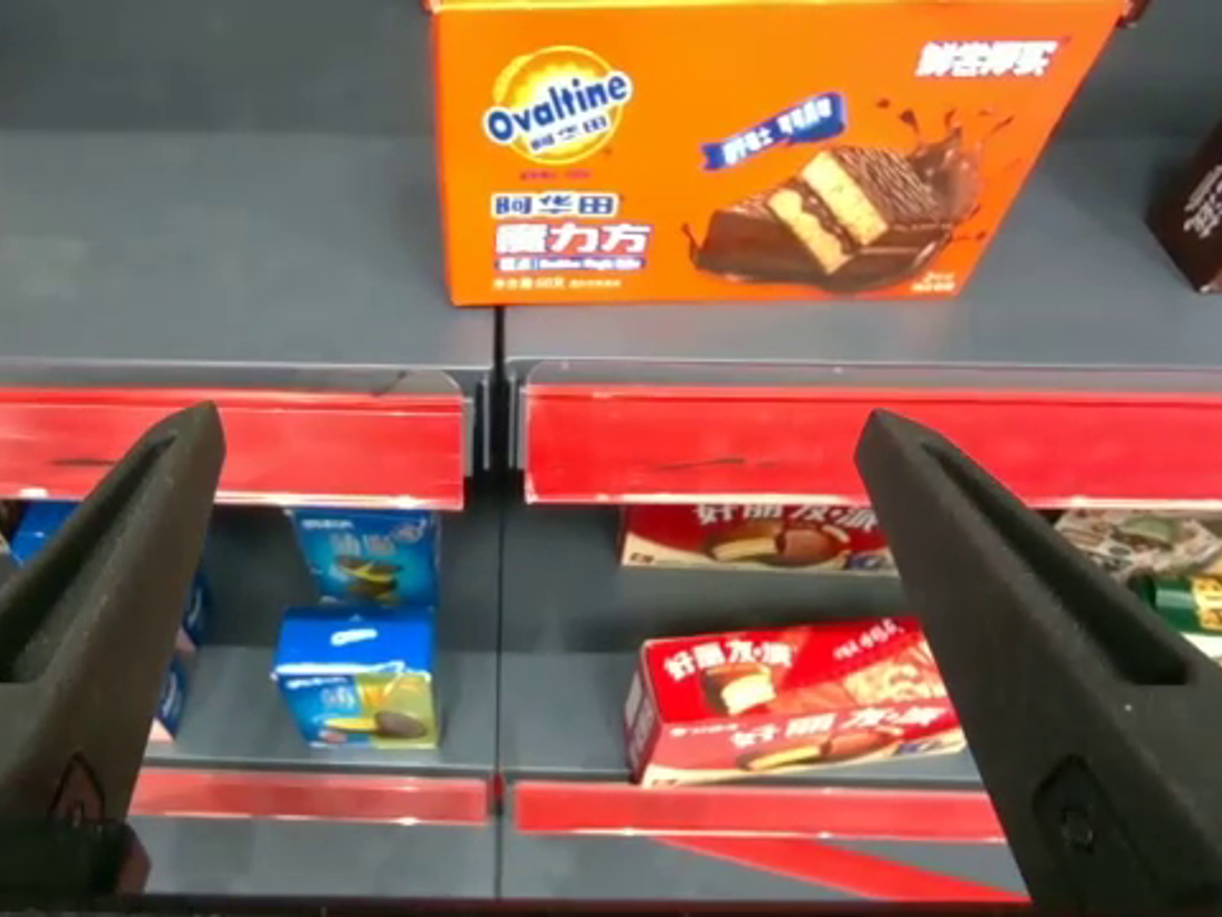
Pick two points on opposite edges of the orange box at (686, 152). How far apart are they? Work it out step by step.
True size ≈ 16.8 cm
Edges: (439, 152), (1037, 152)
Size in the image = 1037 - 439 = 598 px
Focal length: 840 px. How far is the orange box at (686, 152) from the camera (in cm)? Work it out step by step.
Depth = focal length * true size / size in the image = 840 * 16.8 / 598 = 23.6 cm
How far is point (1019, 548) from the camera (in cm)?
9.4
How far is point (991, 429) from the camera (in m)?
0.260
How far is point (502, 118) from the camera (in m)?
0.228
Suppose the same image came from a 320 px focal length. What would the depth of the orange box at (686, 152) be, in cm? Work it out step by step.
Depth = focal length * true size / size in the image = 320 * 16.8 / 598 = 9.0 cm
